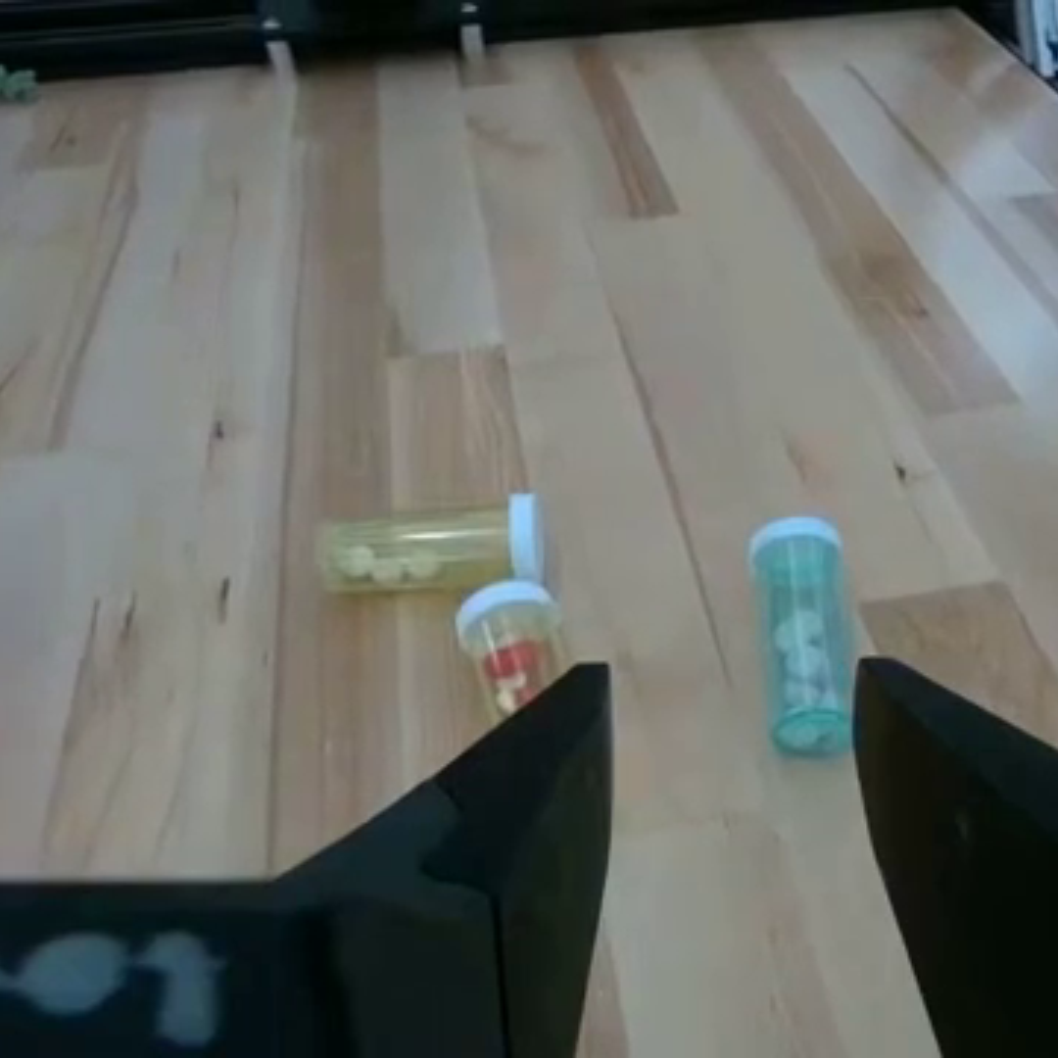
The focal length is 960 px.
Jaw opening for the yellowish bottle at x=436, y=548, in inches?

Approx. 0.9 inches

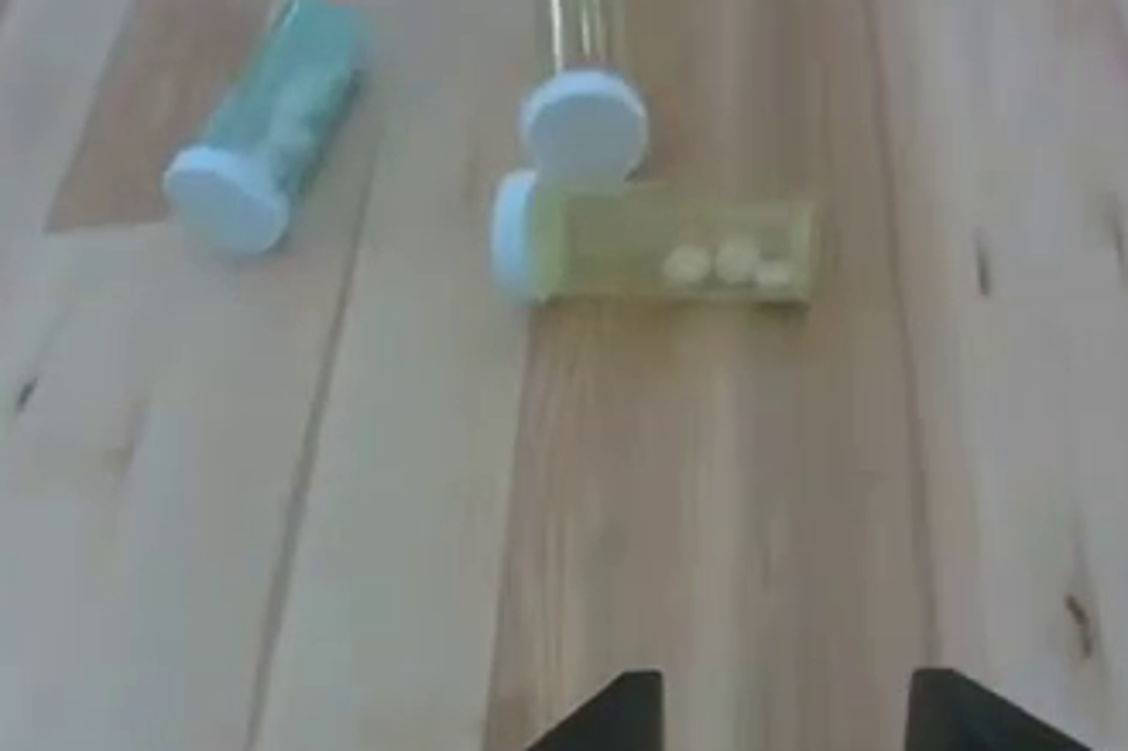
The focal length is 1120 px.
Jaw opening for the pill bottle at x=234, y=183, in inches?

Approx. 1.0 inches

